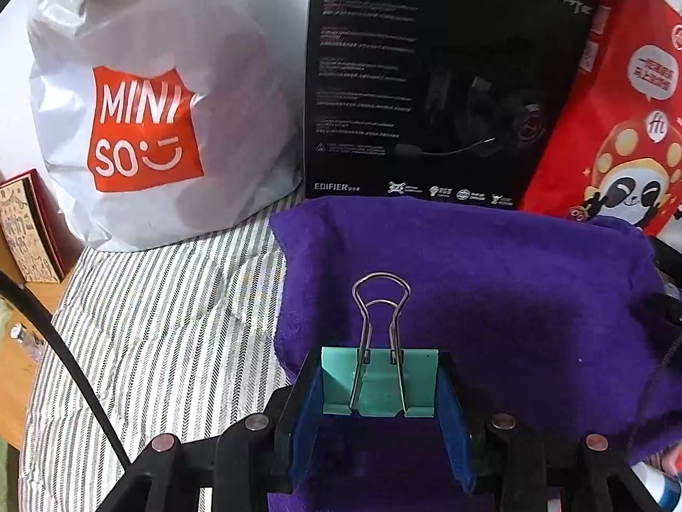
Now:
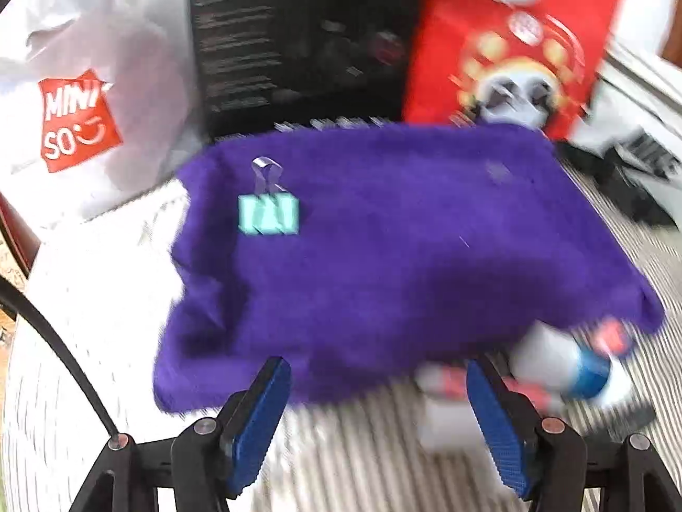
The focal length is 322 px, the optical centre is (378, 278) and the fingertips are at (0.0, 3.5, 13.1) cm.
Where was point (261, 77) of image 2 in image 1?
[383, 123]
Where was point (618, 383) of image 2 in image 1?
[679, 501]
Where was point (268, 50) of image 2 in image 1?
[399, 92]
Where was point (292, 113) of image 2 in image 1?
[410, 174]
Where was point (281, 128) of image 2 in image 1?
[397, 189]
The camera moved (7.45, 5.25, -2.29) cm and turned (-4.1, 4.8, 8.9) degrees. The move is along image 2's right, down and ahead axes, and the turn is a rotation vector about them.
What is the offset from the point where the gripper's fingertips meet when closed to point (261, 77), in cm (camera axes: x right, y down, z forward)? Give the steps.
Same point in image 1: (383, 123)
Lens distortion: too large to triangulate
Depth ≈ 24.0 cm
Right of the camera ≈ -10.7 cm
Down from the camera ≈ -18.5 cm
Offset = (right, down, depth) - fingertips = (-10.7, -18.5, 24.0) - (0.0, 3.5, 13.1) = (-10.7, -22.0, 10.9) cm
Is that point where the fingertips would close? no
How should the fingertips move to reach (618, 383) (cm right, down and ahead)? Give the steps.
Same point in image 1: (679, 501)
Lens distortion: too large to triangulate
Depth ≈ 15.3 cm
Right of the camera ≈ 15.1 cm
Down from the camera ≈ 6.6 cm
Offset = (right, down, depth) - fingertips = (15.1, 6.6, 15.3) - (0.0, 3.5, 13.1) = (15.1, 3.1, 2.2) cm
Is that point where the fingertips would close? no
